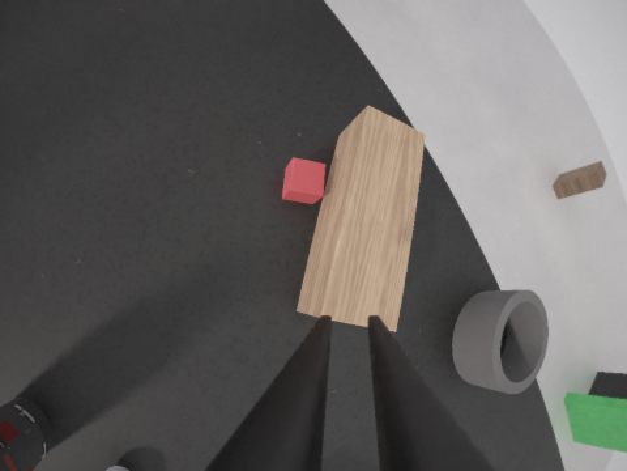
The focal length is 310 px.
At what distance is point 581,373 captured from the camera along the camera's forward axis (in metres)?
1.578

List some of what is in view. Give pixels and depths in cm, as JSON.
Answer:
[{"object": "block", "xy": [365, 223], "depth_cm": 17.7}]

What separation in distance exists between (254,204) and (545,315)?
0.935 feet

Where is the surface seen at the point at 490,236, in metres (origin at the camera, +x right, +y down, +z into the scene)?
(0.884, 0.003, 1.357)

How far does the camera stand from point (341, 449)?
0.198 meters

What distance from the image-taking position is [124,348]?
0.544 feet

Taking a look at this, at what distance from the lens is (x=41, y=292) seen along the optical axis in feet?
0.493

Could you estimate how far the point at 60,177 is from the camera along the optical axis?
16.5 cm

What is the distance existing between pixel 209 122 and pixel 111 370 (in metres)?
0.185

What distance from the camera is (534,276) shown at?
1453 millimetres

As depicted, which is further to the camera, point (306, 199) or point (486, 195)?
point (486, 195)

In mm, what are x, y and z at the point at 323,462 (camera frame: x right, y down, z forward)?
(1, 174, 192)

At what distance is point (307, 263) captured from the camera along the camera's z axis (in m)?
0.213

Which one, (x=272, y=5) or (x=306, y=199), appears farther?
(x=272, y=5)

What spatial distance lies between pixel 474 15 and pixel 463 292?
262.7 centimetres

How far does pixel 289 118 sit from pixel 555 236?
2.146 meters

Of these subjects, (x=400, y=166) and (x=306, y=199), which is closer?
(x=400, y=166)

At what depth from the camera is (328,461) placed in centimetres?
19.3
